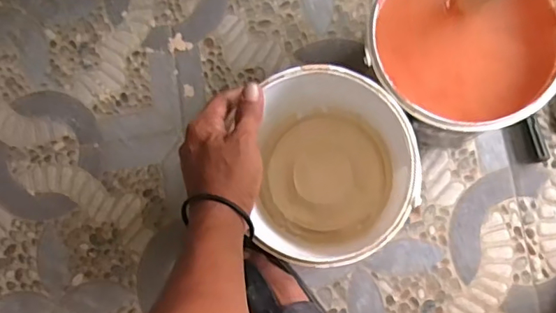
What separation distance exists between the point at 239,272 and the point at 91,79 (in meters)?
0.436

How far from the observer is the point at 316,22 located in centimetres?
68.0

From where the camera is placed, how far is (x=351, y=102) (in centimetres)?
65.1

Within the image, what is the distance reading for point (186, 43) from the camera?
69.7cm

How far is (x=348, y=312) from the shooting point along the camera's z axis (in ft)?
2.089

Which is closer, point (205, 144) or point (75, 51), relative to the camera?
point (205, 144)

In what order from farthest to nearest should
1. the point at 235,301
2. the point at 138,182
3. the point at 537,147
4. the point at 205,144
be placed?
1. the point at 138,182
2. the point at 537,147
3. the point at 205,144
4. the point at 235,301

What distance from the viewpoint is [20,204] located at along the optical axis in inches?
27.47

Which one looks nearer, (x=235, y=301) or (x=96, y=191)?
(x=235, y=301)

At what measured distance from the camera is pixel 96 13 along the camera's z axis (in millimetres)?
721

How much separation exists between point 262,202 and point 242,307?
302 mm

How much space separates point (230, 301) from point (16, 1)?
0.611 m

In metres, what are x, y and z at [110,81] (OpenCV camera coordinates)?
(-0.229, -0.102, 0.706)

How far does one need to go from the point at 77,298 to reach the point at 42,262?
6.9 cm

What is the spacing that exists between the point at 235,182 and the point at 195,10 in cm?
35.2

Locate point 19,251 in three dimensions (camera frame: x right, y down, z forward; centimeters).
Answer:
(-34.7, 12.8, 69.5)

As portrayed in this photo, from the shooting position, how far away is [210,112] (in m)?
0.481

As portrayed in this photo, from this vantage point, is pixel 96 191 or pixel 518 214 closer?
pixel 518 214

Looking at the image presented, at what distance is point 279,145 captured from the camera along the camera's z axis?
659 millimetres

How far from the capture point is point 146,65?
27.71 inches

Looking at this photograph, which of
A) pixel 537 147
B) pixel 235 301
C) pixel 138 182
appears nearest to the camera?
pixel 235 301

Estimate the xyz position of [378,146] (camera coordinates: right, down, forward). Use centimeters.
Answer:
(12.4, -1.3, 64.4)

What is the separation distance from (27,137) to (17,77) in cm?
8.7
